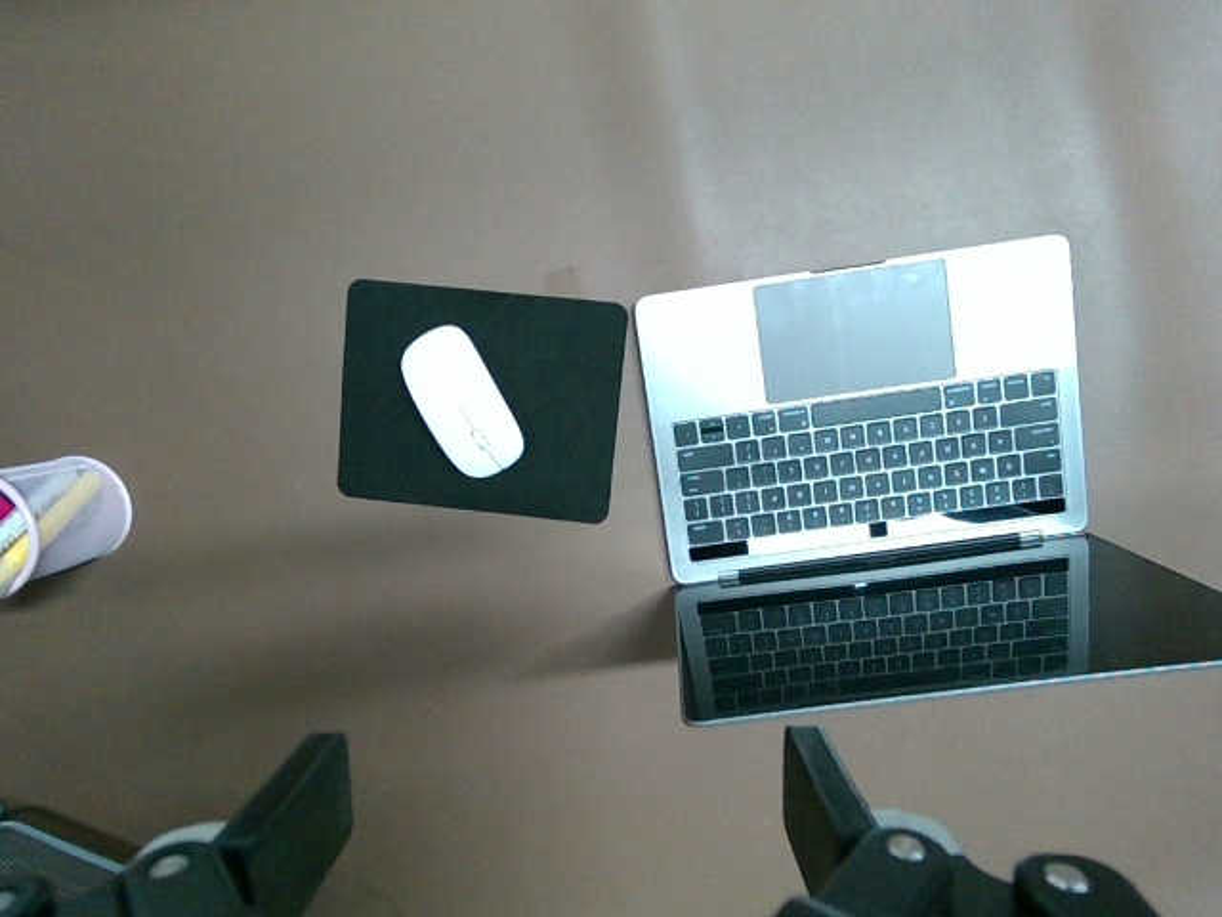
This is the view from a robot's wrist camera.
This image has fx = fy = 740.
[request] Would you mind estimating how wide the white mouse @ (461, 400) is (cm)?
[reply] approximately 5.8cm
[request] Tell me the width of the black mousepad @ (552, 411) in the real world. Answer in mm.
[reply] approximately 205mm
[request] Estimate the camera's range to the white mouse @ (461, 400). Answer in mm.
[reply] approximately 520mm
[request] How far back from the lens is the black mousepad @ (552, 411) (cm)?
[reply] approximately 54.1cm
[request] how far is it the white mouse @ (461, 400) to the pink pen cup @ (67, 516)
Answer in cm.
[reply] approximately 29.1cm
